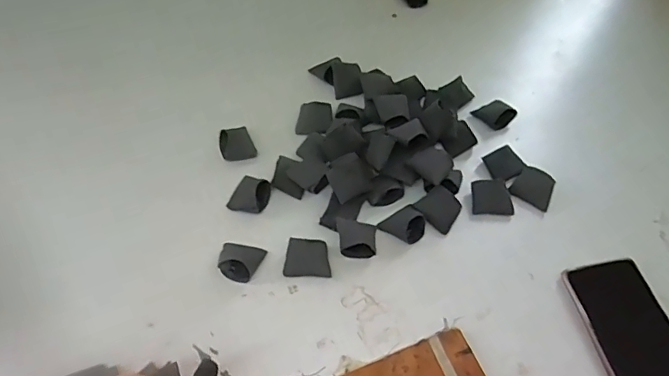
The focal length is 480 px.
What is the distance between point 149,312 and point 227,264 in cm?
7.9

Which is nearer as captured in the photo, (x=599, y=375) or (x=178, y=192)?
(x=599, y=375)

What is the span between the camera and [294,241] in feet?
1.479

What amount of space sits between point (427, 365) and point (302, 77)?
0.372 m

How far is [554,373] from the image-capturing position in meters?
0.409

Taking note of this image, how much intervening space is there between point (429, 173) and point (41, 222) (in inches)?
15.29

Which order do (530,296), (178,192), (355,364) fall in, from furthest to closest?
(178,192)
(530,296)
(355,364)

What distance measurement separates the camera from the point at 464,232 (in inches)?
18.90

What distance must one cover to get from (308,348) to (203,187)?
7.94 inches

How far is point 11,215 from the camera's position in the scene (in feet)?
1.569

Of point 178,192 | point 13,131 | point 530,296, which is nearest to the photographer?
point 530,296

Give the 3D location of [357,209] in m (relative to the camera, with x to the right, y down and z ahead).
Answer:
(0.023, 0.021, 0.483)

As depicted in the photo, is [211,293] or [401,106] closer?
[211,293]

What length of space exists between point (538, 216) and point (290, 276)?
266mm

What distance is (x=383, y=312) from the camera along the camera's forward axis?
43.6 cm

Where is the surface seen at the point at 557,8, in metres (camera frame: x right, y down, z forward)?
(0.324, -0.261, 0.701)

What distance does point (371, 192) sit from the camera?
486 mm

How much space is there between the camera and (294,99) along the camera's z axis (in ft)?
1.881

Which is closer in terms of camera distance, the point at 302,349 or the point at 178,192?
the point at 302,349

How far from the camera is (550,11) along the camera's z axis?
705mm

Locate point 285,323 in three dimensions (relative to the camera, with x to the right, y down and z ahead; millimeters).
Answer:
(-44, 120, 428)

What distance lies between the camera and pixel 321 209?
0.481 metres

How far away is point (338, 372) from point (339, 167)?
0.194 meters
